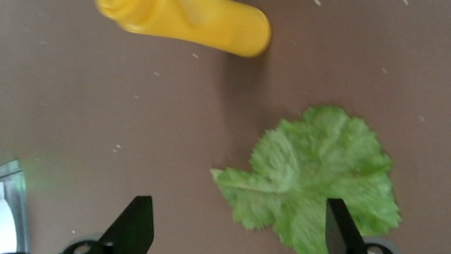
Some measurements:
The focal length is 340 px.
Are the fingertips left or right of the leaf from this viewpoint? left
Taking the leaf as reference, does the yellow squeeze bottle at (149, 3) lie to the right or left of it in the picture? left
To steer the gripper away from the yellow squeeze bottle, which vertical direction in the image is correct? down
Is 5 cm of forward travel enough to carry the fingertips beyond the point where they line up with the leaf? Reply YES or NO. NO
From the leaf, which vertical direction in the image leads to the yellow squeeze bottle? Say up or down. up
